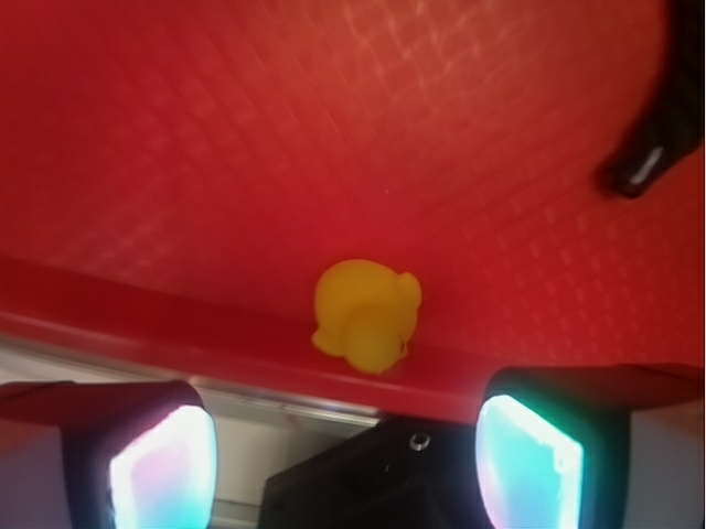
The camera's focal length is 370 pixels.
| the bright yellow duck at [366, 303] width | 0.030 m. |
